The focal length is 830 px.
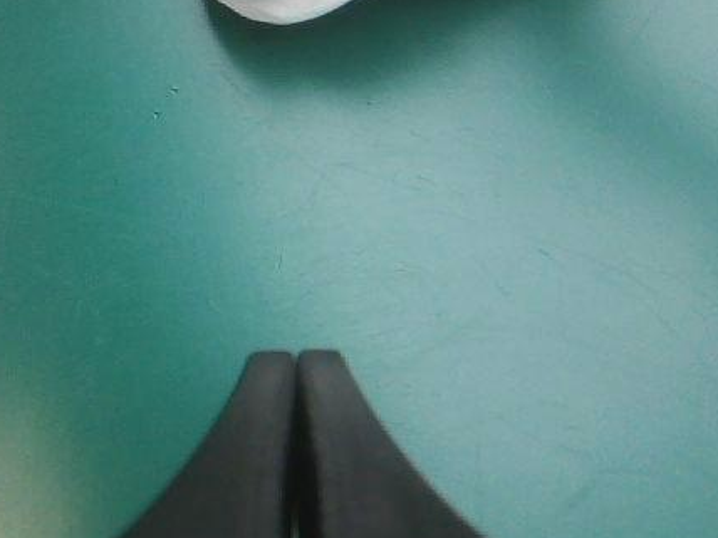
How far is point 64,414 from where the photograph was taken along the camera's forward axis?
1.112 feet

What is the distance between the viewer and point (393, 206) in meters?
0.360

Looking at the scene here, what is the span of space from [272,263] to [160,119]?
83 mm

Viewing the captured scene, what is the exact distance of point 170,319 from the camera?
34.8cm

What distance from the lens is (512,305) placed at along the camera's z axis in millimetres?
356

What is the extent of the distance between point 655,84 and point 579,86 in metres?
0.033

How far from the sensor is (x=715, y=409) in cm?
35.4

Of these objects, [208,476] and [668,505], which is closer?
[208,476]

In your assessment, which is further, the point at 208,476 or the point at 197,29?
the point at 197,29

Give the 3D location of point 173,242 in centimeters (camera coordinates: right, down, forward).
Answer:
(-8.0, -1.1, 35.3)

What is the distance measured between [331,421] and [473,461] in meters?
0.260

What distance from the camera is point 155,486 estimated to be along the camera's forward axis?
33.6 cm

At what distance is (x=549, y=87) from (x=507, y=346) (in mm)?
117

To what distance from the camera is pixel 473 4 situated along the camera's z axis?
0.378 m

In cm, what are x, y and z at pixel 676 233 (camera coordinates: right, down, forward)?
(13.4, -1.6, 36.5)

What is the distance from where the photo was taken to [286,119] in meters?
0.364

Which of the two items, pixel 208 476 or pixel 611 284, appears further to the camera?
pixel 611 284

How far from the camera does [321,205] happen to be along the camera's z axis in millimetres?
359

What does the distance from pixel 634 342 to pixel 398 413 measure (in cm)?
10.1

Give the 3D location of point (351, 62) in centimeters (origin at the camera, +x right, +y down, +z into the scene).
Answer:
(-0.3, -9.4, 37.0)

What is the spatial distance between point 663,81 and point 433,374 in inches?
6.55
